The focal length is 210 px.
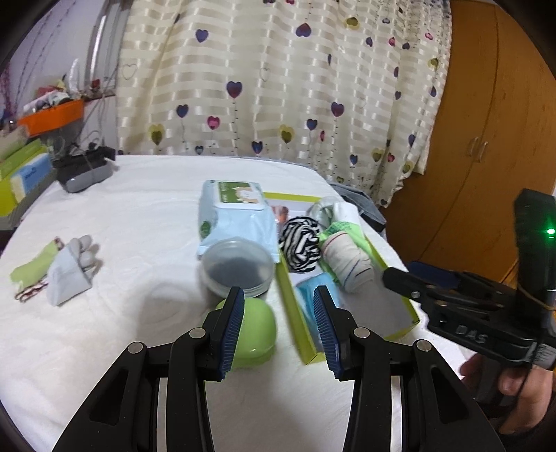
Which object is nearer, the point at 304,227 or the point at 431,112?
the point at 304,227

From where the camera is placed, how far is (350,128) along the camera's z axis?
0.790 meters

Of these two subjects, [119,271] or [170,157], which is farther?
[170,157]

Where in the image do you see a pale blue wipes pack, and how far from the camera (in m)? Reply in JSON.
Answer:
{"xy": [236, 217], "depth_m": 0.241}

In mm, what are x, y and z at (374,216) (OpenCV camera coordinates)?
(348, -71, 716)

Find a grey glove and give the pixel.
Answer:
(75, 264)

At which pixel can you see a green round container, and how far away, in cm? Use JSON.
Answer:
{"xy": [255, 330], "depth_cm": 14.4}

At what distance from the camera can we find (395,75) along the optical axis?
624mm

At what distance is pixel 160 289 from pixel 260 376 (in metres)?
0.143

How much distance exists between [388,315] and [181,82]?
771mm

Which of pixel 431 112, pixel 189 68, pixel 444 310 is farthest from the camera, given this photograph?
pixel 431 112

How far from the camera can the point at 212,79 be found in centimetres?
54.2

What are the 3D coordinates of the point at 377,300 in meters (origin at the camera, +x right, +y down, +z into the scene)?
(0.136, 0.087, 0.262)

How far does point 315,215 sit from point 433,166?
0.855m

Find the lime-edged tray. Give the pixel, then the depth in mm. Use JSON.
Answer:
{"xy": [295, 313], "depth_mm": 205}

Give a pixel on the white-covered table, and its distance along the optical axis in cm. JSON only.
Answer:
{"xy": [122, 216], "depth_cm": 28.6}

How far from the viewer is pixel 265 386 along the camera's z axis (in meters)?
0.157

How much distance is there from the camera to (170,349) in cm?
7.1

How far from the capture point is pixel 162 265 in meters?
0.238

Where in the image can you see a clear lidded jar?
(238,266)

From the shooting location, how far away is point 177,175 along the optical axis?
423mm

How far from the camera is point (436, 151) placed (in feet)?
2.478

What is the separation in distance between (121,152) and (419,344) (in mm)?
740
